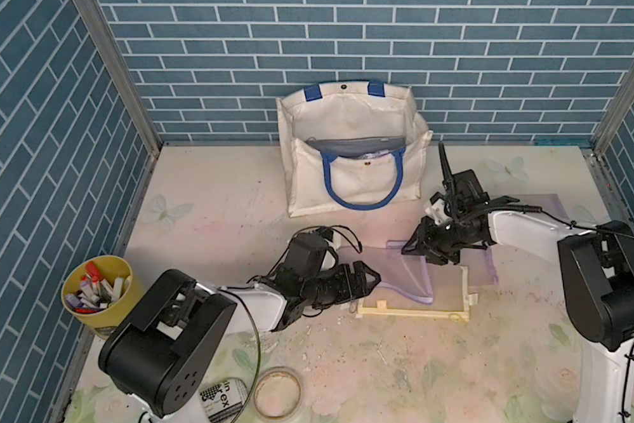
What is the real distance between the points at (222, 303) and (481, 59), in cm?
82.6
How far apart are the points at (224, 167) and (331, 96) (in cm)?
34.7
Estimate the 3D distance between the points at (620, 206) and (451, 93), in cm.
51.4
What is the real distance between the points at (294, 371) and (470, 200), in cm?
44.6
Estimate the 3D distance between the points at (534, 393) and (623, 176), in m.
0.63
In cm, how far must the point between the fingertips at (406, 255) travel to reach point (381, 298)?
10.5
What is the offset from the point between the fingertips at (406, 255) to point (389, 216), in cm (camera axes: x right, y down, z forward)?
-3.0, -7.3, 10.2
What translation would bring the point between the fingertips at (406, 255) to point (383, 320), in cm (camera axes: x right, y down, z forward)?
-5.2, 12.3, -5.1
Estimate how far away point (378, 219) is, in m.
1.08
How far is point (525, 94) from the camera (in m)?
1.15
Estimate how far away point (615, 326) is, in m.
0.54
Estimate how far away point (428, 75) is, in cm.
111.1
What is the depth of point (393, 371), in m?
0.87
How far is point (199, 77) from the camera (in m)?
1.11
